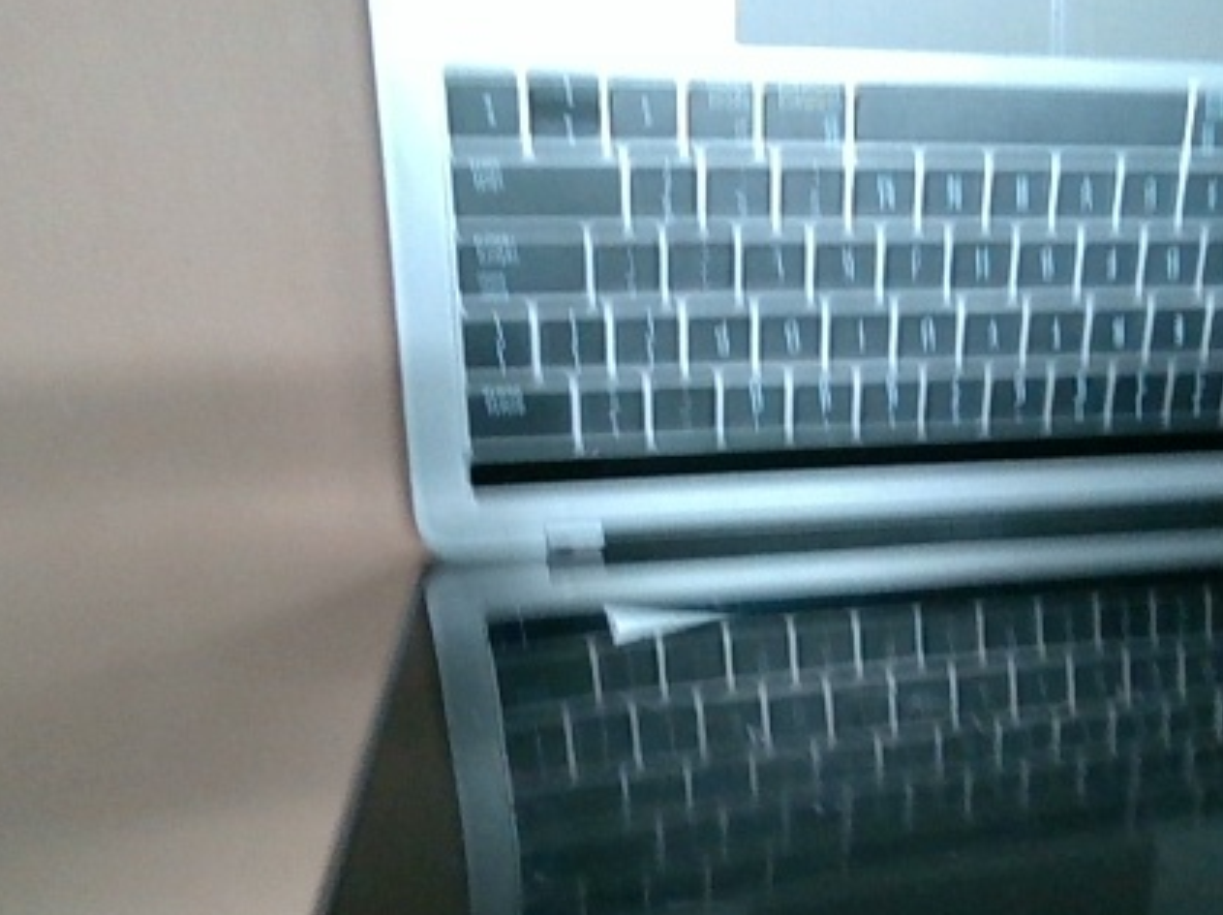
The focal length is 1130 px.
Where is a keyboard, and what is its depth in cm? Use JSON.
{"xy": [771, 274], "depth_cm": 29.2}
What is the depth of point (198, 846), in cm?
32.1
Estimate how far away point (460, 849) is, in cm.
15.1
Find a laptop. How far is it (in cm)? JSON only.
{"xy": [928, 236], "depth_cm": 29.6}
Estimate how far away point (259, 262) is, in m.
0.272
